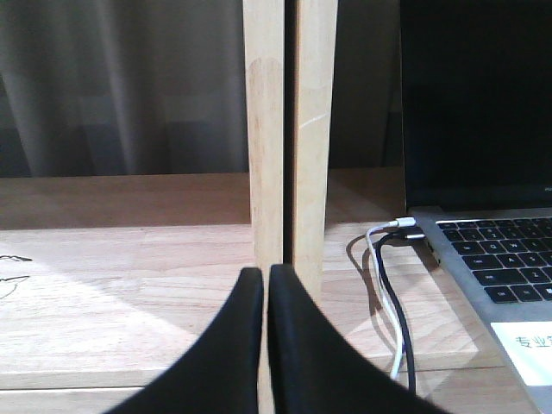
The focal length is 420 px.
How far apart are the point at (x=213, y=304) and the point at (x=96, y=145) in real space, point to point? The straight-line distance between the point at (x=213, y=304) and the point at (x=96, y=145) is 15.2in.
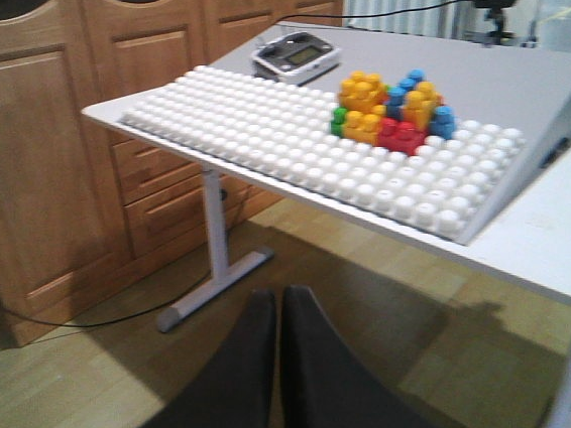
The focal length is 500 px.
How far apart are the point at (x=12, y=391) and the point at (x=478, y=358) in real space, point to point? The straight-line distance between the point at (x=12, y=391) and the point at (x=478, y=358) is 47.8in.
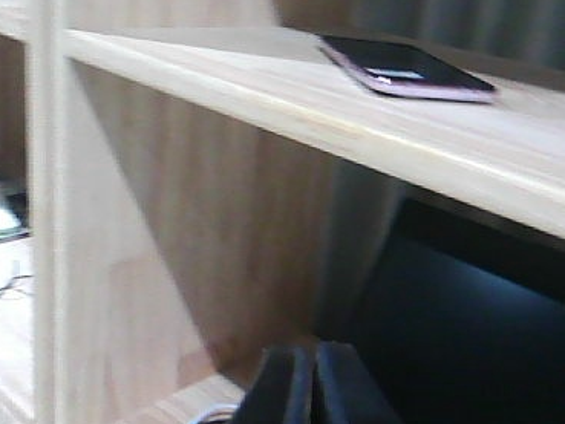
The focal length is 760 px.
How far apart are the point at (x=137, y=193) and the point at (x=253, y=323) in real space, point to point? The straight-line distance between the point at (x=137, y=193) and the point at (x=253, y=323) is 8.6in.
